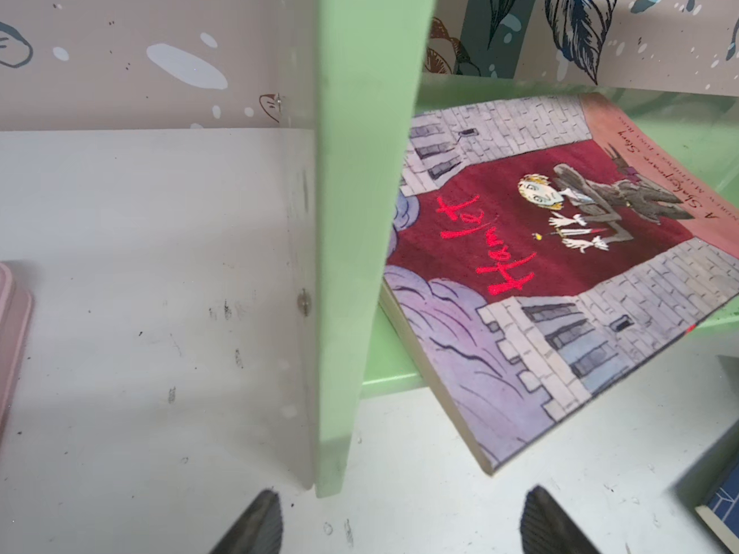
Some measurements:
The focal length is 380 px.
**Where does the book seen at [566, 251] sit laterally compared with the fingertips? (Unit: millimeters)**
66 mm to the right

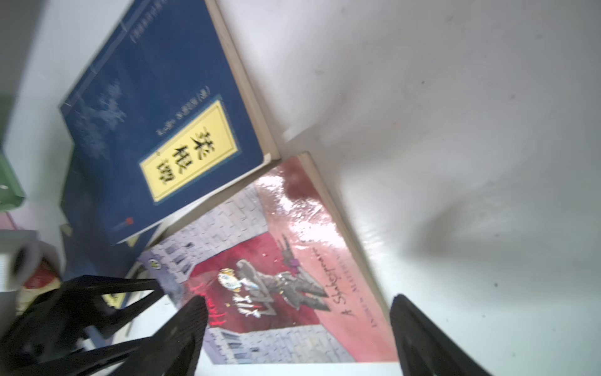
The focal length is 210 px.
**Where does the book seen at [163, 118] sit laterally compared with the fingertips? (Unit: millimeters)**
94 mm to the left

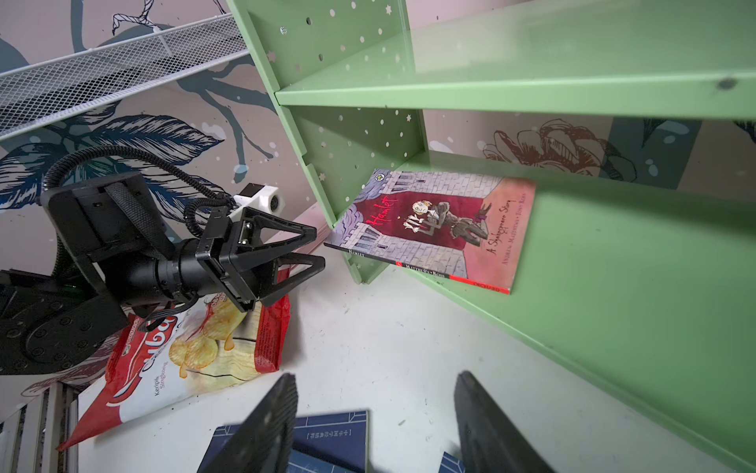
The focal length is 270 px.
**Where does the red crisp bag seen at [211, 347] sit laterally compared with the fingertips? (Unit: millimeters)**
215 mm to the left

